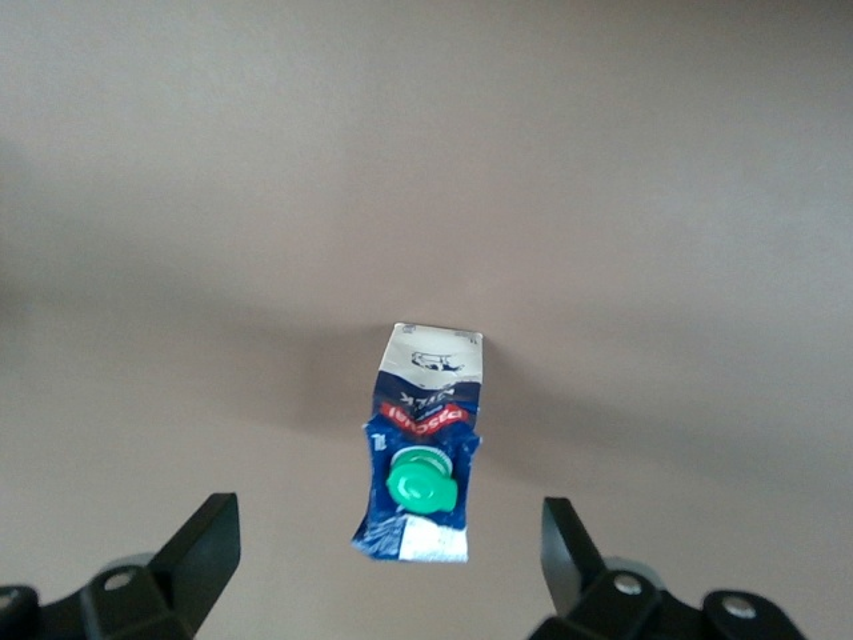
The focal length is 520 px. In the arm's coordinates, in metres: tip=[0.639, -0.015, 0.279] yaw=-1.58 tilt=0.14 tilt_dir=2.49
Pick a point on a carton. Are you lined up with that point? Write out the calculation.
Carton: pixel (423, 402)
Going straight down, the gripper lands at: (441, 317)
Gap right in the picture: about -0.004 m
Gap up in the picture: about -0.019 m
Picture right, in the arm's axes = (cos(yaw), sin(yaw)) = (cos(-1.58), sin(-1.58)) = (-0.009, -1.000)
Picture up, in the arm's axes = (-sin(yaw), cos(yaw)) = (1.000, -0.009)
Move = gap right * picture right + gap up * picture up = -0.004 * (-0.009, -1.000) + (-0.019) * (1.000, -0.009) = (-0.019, 0.004) m
New position = tip + move = (0.639, -0.015) + (-0.019, 0.004) = (0.620, -0.011) m
Distance to move = sqrt((-0.019)^2 + 0.004^2) = 0.019 m
Lined up (within 0.02 m)? 0.019 < 0.02, so yes
